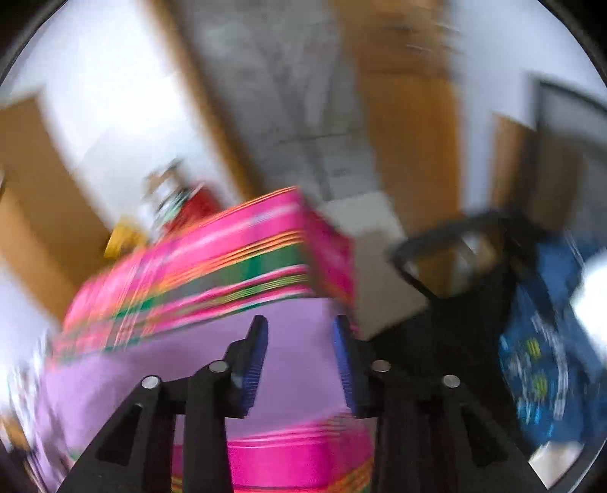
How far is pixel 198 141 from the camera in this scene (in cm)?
98.3

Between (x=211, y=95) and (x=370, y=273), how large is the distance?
128.4cm

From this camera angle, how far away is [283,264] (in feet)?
0.826

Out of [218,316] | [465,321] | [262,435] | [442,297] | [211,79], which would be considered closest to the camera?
[262,435]

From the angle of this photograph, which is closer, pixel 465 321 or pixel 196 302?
pixel 196 302

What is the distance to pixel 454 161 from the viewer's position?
0.372 meters

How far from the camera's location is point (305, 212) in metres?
0.346

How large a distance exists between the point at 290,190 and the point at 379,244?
95.2 cm

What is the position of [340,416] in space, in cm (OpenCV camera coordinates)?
(2.7, 11.2, 13.9)

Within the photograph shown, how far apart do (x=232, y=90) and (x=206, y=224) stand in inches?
44.30

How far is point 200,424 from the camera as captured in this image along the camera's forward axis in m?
0.047

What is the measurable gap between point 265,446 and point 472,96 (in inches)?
26.30

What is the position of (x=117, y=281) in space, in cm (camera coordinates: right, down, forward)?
(-39.8, 4.4, 38.6)

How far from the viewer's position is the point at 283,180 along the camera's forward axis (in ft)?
4.833

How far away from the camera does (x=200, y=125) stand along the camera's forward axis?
923mm

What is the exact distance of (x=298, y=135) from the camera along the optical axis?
4.196ft

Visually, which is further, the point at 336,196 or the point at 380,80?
the point at 336,196
